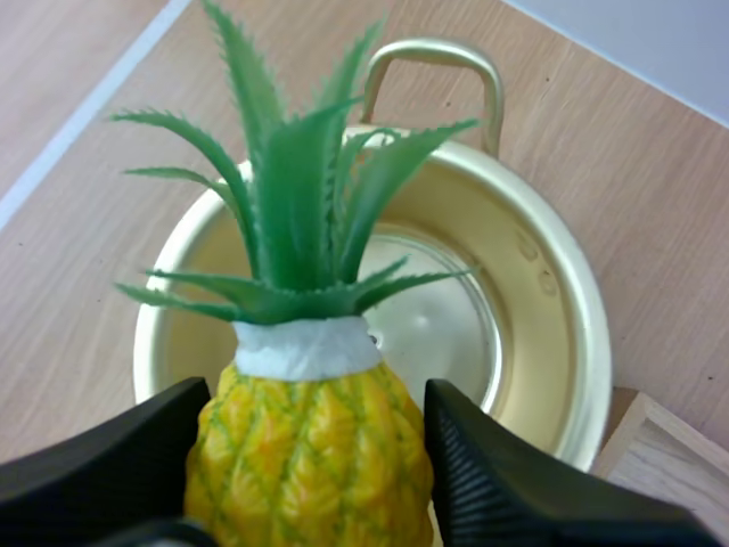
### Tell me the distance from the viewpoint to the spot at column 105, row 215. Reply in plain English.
The distance from the camera to the spot at column 105, row 215 is 24.1cm.

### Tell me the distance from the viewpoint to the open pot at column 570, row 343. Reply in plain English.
The distance from the camera to the open pot at column 570, row 343 is 14.8cm.

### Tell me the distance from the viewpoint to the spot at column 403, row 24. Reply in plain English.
The distance from the camera to the spot at column 403, row 24 is 24.9cm.

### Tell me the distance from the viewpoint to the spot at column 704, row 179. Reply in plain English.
The distance from the camera to the spot at column 704, row 179 is 22.4cm.

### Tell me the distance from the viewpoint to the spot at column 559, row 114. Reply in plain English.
The distance from the camera to the spot at column 559, row 114 is 23.4cm.

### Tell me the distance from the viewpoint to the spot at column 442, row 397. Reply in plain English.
The distance from the camera to the spot at column 442, row 397 is 10.8cm.

